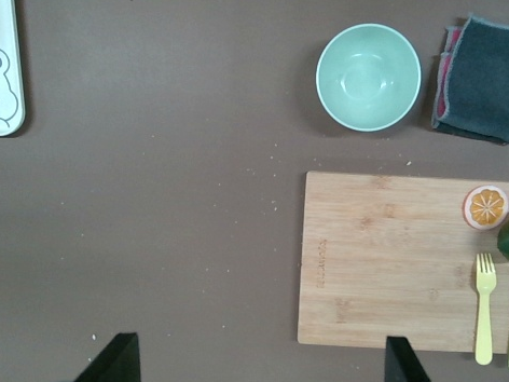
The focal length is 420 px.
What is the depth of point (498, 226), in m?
0.538
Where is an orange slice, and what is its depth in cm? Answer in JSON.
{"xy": [486, 205], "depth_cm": 53.1}
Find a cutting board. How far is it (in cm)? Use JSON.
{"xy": [390, 245], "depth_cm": 54.7}
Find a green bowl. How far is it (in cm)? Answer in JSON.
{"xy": [369, 67], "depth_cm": 50.6}
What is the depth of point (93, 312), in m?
0.586
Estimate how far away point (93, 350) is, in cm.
59.5
